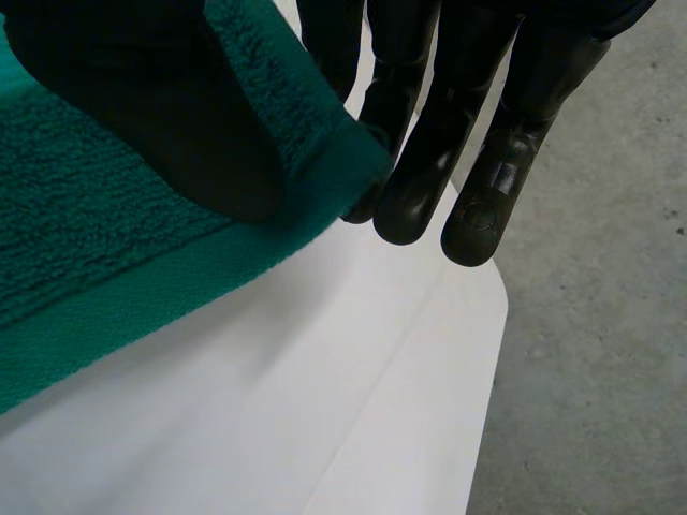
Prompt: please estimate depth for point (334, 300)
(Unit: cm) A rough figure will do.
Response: 27

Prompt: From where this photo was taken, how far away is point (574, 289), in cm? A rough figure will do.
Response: 57

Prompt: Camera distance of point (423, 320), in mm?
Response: 353

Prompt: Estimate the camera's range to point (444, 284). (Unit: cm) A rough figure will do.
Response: 41

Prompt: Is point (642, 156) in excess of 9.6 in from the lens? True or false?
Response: True.

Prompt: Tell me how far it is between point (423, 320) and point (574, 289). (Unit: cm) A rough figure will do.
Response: 33

